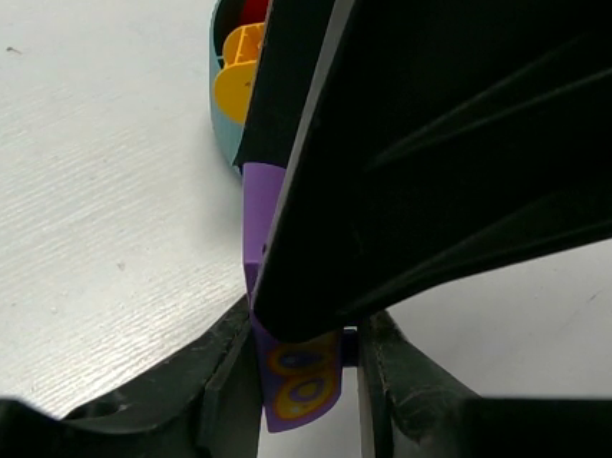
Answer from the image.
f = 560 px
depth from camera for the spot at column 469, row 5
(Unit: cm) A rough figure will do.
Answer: About 7 cm.
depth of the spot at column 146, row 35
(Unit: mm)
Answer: About 424 mm.
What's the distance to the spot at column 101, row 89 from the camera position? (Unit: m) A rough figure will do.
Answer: About 0.40 m.
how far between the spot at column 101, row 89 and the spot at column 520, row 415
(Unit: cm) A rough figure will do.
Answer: About 41 cm.
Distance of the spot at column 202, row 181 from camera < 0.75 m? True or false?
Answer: True.
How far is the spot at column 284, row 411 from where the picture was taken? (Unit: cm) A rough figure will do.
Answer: About 14 cm.
